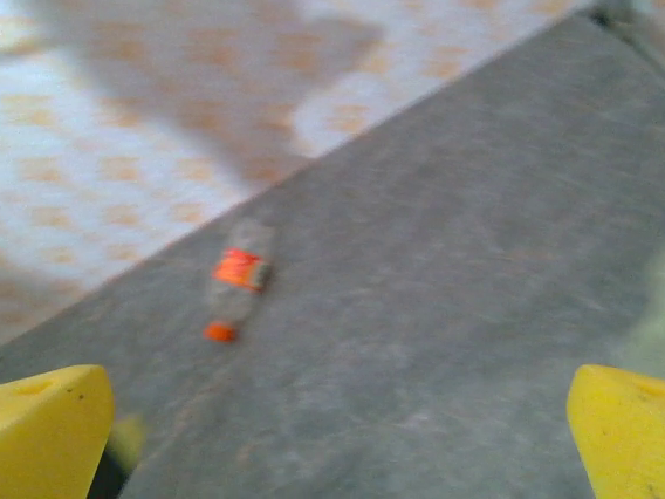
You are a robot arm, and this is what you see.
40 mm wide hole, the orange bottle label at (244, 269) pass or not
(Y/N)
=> N
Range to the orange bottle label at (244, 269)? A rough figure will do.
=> 566 mm
